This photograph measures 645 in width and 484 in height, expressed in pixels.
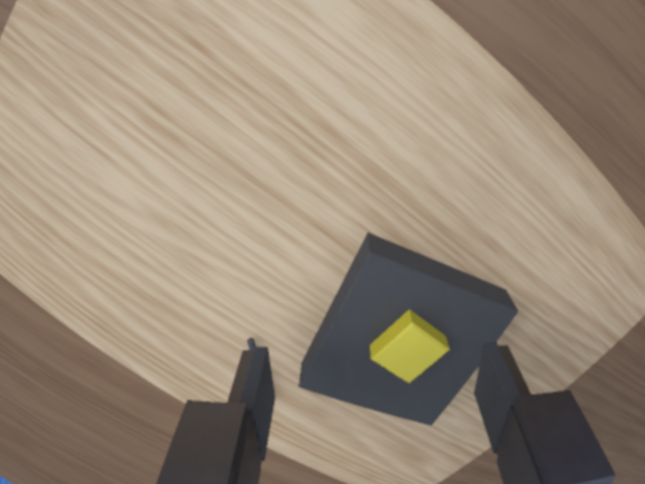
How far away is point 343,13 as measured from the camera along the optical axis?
0.155m

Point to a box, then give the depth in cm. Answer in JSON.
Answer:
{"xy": [377, 306], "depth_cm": 18.5}

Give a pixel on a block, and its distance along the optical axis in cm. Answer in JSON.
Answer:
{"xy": [409, 346], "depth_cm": 17.9}

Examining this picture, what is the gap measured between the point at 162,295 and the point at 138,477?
7.31 inches

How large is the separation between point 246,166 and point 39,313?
164 millimetres

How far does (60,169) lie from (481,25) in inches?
7.85

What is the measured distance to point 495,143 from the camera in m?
0.173

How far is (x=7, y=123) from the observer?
0.588 feet

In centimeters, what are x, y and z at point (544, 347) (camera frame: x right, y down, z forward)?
(12.1, 5.9, 21.8)

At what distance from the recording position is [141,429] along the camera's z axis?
26.6cm

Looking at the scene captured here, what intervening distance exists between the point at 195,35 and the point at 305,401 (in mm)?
194

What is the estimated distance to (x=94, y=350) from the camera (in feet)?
0.780

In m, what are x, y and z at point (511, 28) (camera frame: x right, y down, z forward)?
(0.075, -0.087, 0.154)

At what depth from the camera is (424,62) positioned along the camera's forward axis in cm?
16.1

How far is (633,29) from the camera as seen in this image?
147 millimetres

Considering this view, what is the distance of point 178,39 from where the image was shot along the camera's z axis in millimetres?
162
